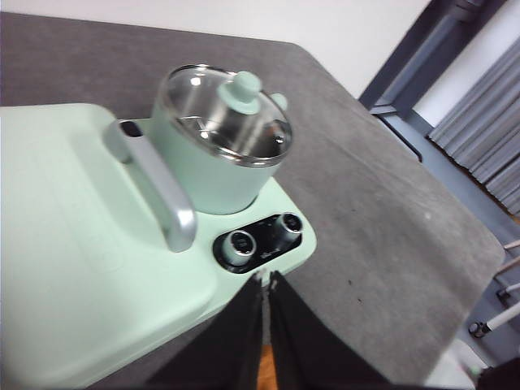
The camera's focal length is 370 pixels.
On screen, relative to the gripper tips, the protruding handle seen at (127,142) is higher.
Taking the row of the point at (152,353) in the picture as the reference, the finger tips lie above it.
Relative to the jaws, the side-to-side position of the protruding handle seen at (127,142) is 0.126m to the left.
